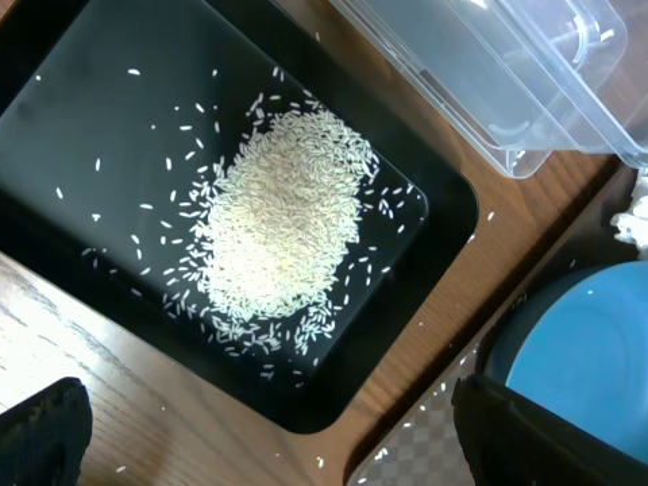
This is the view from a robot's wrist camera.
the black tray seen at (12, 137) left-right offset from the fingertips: left by 14.4 cm
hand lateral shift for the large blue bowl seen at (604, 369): right by 27.0 cm
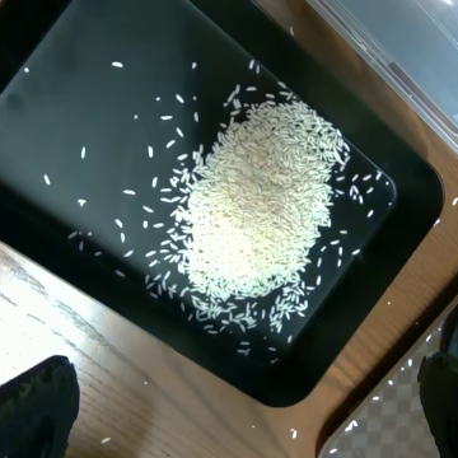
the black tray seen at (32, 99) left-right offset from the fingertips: left by 12.7 cm
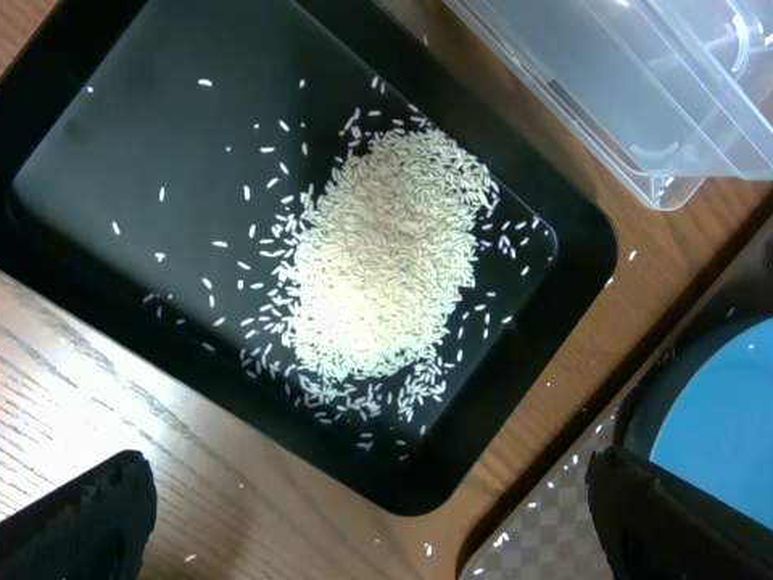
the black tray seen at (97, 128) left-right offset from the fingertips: left by 12.7 cm
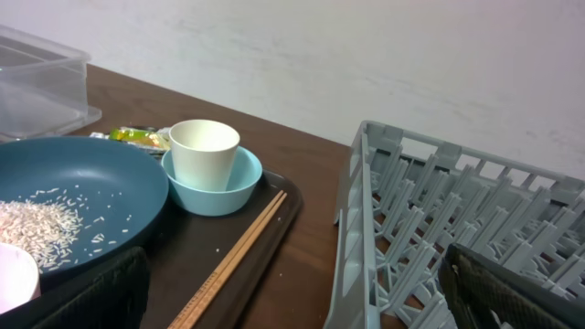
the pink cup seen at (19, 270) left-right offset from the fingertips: left by 14.7 cm
